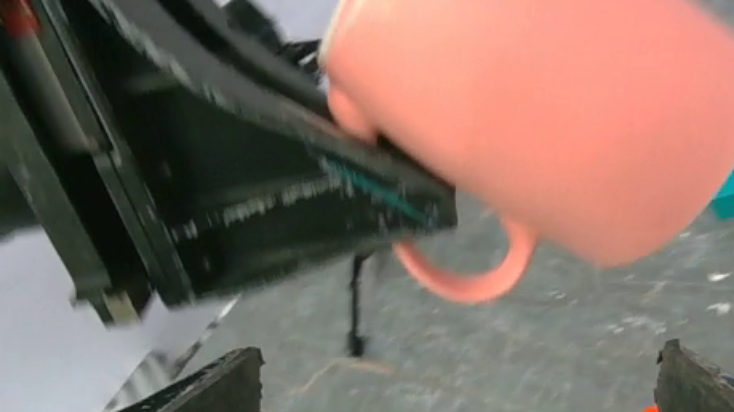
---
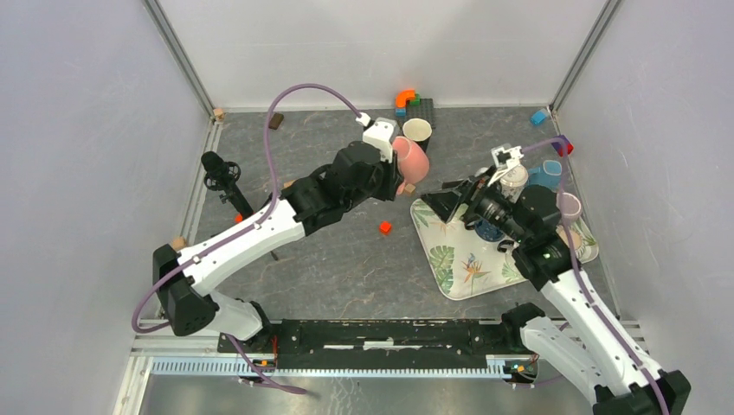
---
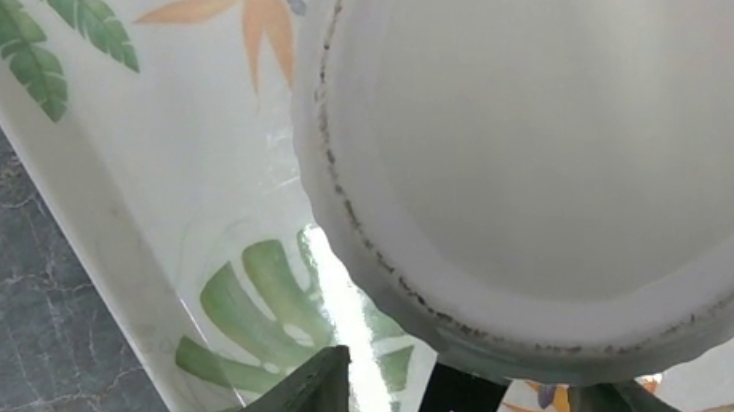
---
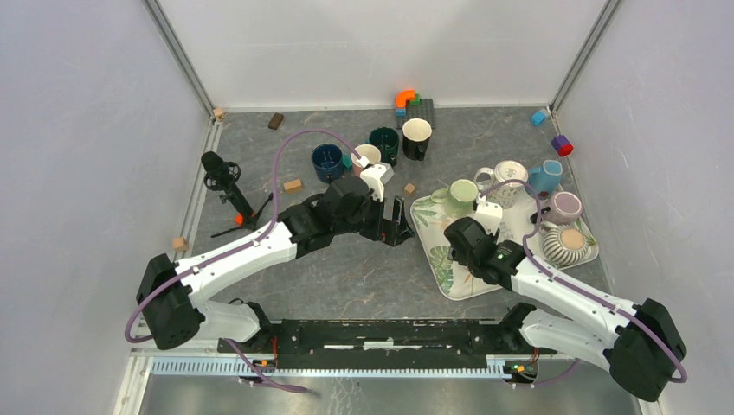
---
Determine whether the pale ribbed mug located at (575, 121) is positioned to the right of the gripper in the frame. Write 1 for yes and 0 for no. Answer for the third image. 1
